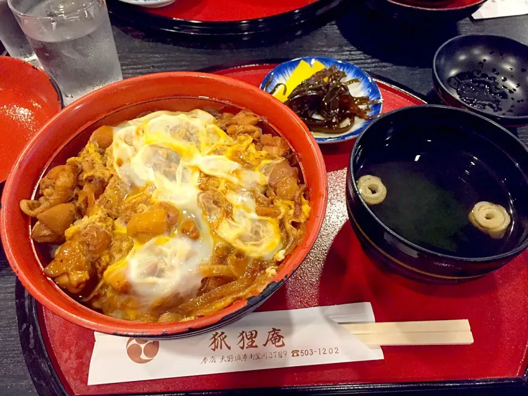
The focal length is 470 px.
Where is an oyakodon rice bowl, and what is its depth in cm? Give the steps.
Location: (170, 215)
Endpoints: (33, 239), (304, 186)
Size in pixels = √((304 - 33)² + (239 - 186)²) = 276 px
True size ≈ 14.2 cm
Distance = focal length · true size / size in pixels = 470 · 14.2 / 276 = 24.2 cm
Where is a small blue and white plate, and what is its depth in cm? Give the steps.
Location: (353, 88)
Endpoints: (276, 66), (380, 113)
Size in pixels = √((380 - 276)² + (113 - 66)²) = 114 px
True size ≈ 8.6 cm
Distance = focal length · true size / size in pixels = 470 · 8.6 / 114 = 35.5 cm
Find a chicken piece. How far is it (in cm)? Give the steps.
Location: (80, 253)
Endpoints: (59, 285), (106, 217)
Size in pixels = √((106 - 59)² + (285 - 217)²) = 83 px
True size ≈ 4.1 cm
Distance = focal length · true size / size in pixels = 470 · 4.1 / 83 = 23.2 cm
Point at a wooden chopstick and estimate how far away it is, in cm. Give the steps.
Location: (413, 333)
Endpoints: (339, 323), (472, 334)
Size in pixels = √((472 - 339)² + (334 - 323)²) = 133 px
True size ≈ 7.1 cm
Distance = focal length · true size / size in pixels = 470 · 7.1 / 133 = 25.1 cm
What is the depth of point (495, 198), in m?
0.28
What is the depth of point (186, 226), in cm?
23.8
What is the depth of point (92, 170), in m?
0.26
